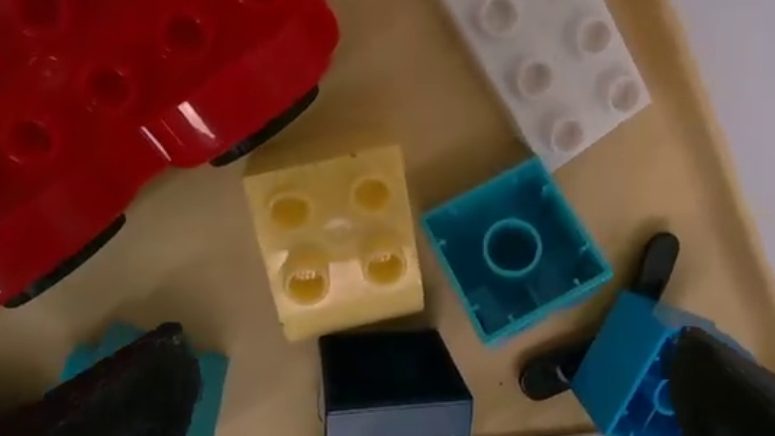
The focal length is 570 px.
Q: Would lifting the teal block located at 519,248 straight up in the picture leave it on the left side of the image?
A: no
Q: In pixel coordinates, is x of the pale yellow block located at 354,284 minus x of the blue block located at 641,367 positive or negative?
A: negative
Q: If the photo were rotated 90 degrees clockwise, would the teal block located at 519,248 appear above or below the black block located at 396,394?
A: below
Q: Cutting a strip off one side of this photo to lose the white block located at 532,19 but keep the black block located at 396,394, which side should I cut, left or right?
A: right
